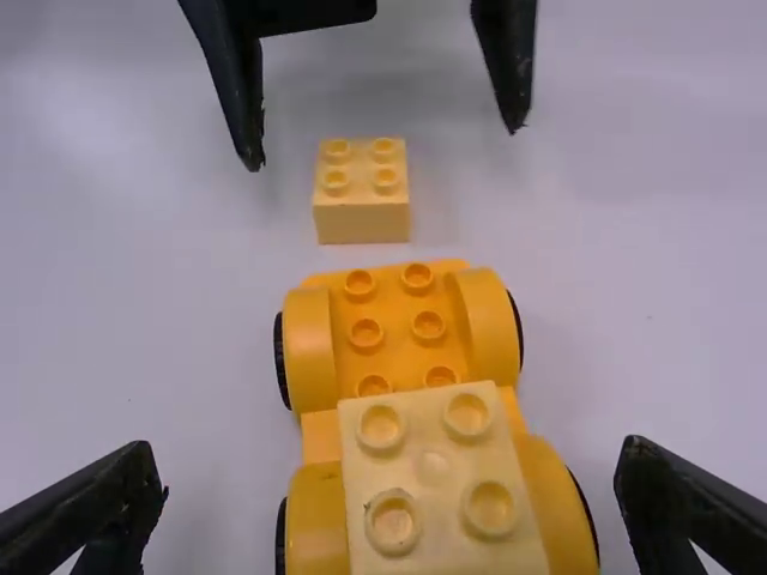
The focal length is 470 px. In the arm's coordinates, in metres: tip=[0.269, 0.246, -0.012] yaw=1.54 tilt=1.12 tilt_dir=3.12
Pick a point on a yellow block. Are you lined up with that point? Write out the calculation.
Yellow block: pixel (405, 326)
Where the gripper would land if it went straight down: (388, 465)
Error right in the image: about 0.005 m
Error up in the image: about 0.037 m
Image right, in the arm's axes = (cos(yaw), sin(yaw)) = (cos(1.54), sin(1.54)) = (0.031, 1.000)
Image up, in the arm's axes = (-sin(yaw), cos(yaw)) = (-1.000, 0.031)
Move = error right * image right + error up * image up = 0.005 * (0.031, 1.000) + 0.037 * (-1.000, 0.031) = (-0.037, 0.006) m
Goal = tip + move = (0.269, 0.246) + (-0.037, 0.006) = (0.232, 0.252) m
Length of the move = sqrt((-0.037)^2 + 0.006^2) = 0.037 m
Lined up (within 0.02 m)? 0.037 >= 0.02, so no
